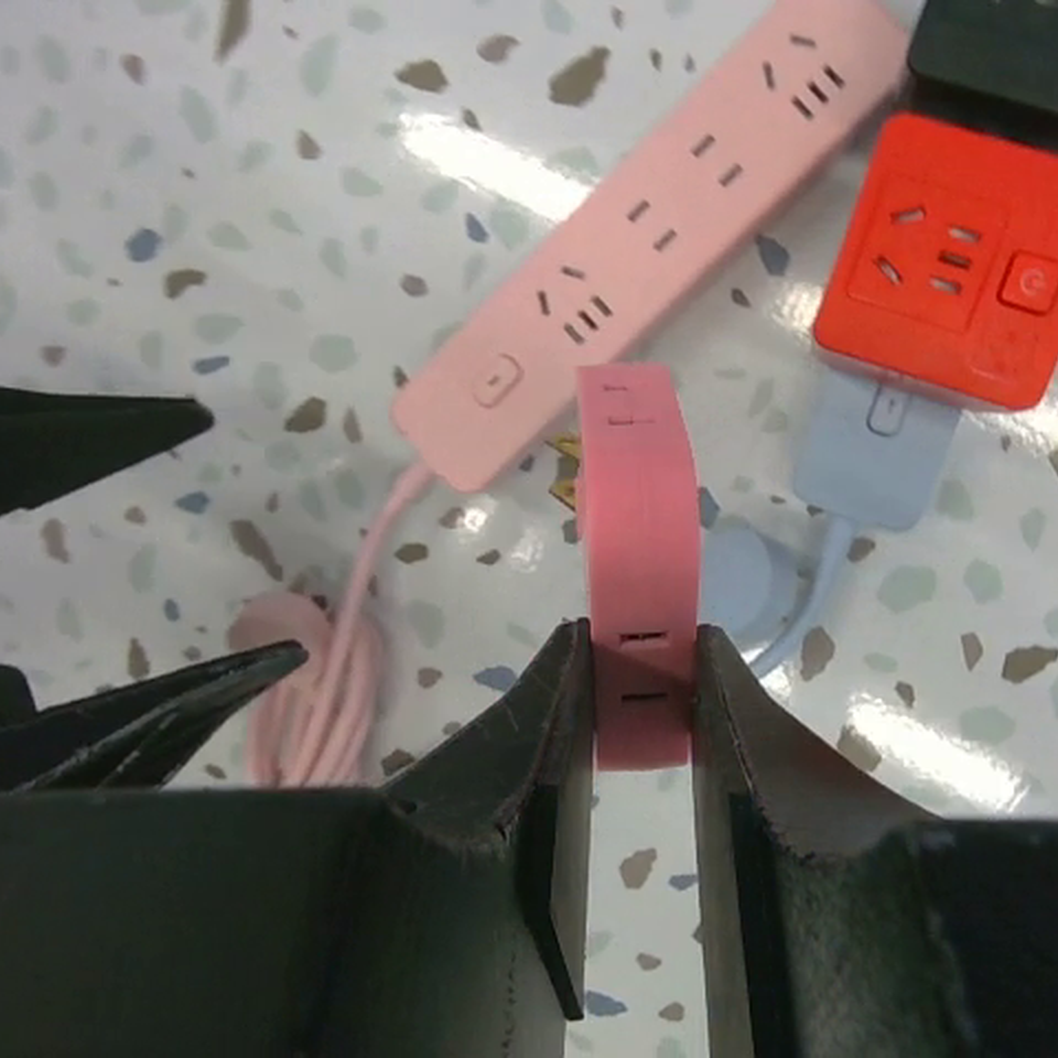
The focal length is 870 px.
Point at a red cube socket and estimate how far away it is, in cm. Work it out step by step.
Position in the image: (975, 241)
Endpoints: (923, 388), (1009, 142)
Size in the image = √((1009 - 923)² + (388 - 142)²) = 261 px
Real size ≈ 6.0 cm
Depth = focal length × real size / size in the image = 870 × 6.0 / 261 = 20.0 cm
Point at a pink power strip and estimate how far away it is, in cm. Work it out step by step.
Position in the image: (818, 65)
Endpoints: (602, 183), (700, 282)
Size in the image = √((700 - 602)² + (282 - 183)²) = 139 px
Real size ≈ 4.4 cm
Depth = focal length × real size / size in the image = 870 × 4.4 / 139 = 27.5 cm
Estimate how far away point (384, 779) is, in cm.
36.3
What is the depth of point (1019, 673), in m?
0.309
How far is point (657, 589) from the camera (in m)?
0.128
